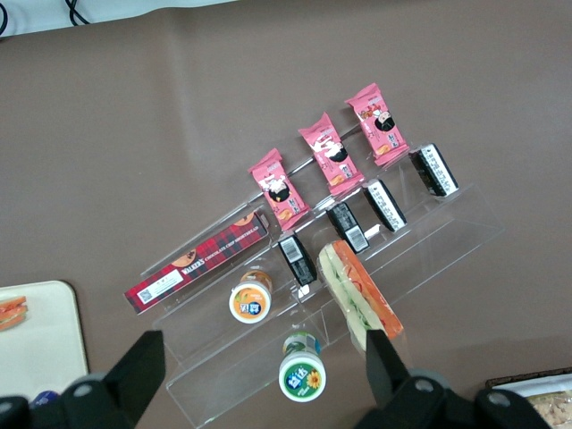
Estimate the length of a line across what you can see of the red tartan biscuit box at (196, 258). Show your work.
Physical size ≈ 4.0 cm
Edges: (192, 250), (206, 273)
Size in the image = √((206 − 192)² + (273 − 250)²) = 27 px
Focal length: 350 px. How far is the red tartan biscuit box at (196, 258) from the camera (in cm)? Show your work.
Depth = focal length × physical size ÷ size in the image = 350 × 4.0 ÷ 27 = 51.9 cm
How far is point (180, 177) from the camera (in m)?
0.62
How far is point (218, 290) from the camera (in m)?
0.60
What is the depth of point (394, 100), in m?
0.60
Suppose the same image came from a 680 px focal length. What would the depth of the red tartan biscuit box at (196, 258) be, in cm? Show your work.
Depth = focal length × physical size ÷ size in the image = 680 × 4.0 ÷ 27 = 100.7 cm
